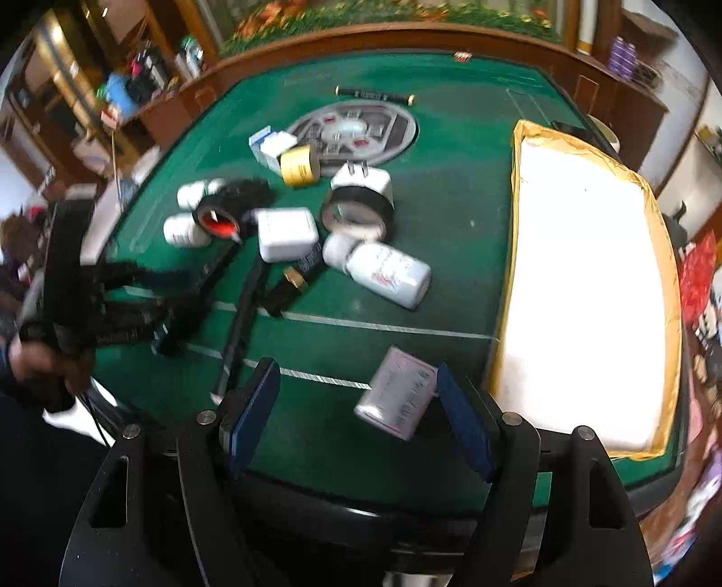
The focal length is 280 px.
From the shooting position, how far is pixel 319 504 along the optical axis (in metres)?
0.143

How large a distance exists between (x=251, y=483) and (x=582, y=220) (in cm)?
36.0

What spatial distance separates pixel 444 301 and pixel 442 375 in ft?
0.343

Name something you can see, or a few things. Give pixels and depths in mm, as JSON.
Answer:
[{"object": "yellow-rimmed white tray", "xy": [582, 280], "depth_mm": 175}, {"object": "blurred white-pink small box", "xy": [396, 397], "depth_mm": 139}]

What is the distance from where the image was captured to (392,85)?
37.1 cm

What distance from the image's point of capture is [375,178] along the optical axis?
201mm

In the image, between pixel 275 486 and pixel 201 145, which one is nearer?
pixel 275 486

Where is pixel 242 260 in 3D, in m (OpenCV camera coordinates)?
(-0.110, -0.034, 0.248)

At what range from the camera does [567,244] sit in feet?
0.630

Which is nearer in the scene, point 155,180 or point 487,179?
point 487,179

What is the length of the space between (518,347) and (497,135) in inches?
10.62

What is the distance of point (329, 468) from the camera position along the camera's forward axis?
0.528 feet

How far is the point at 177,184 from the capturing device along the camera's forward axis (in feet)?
1.124

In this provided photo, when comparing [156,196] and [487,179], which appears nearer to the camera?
[487,179]

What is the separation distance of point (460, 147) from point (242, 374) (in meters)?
0.320

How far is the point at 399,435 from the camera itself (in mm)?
135

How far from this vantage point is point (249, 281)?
0.732 feet

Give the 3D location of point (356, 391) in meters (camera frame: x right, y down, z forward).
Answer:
(-0.001, 0.064, 0.182)
